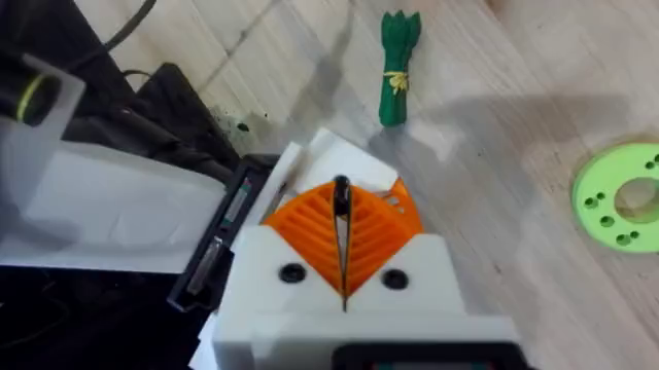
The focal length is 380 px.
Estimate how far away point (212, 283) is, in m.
0.23
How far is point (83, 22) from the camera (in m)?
0.47
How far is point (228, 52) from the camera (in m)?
0.41
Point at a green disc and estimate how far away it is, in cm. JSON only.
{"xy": [628, 231], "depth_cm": 30.3}
